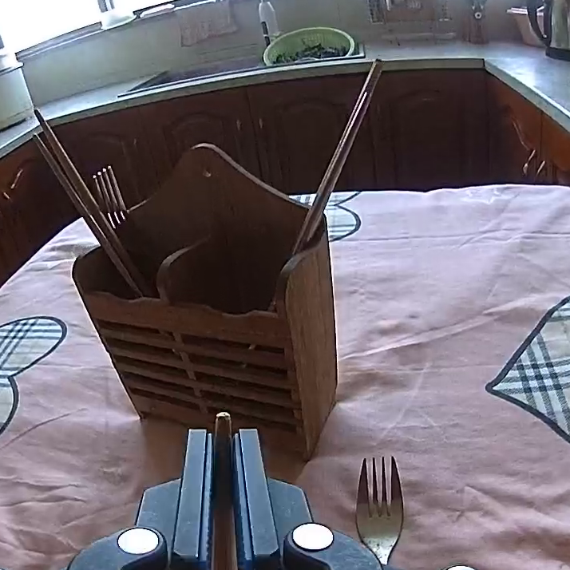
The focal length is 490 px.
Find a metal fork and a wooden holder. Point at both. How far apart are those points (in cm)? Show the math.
Metal fork: at (110, 199), depth ~ 33.1 cm
Wooden holder: at (199, 350), depth ~ 29.4 cm
Difference across the image ~ 12.0 cm
Depth difference = 33.1 - 29.4 = 3.7 cm
Distance = sqrt(difference across the image**2 + depth difference**2) = sqrt(12.0**2 + 3.7**2) = 12.6 cm
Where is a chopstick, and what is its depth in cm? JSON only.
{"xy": [310, 220], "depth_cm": 25.9}
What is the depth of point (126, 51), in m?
1.900
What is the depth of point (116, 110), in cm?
148.8
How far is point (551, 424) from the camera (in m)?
0.272
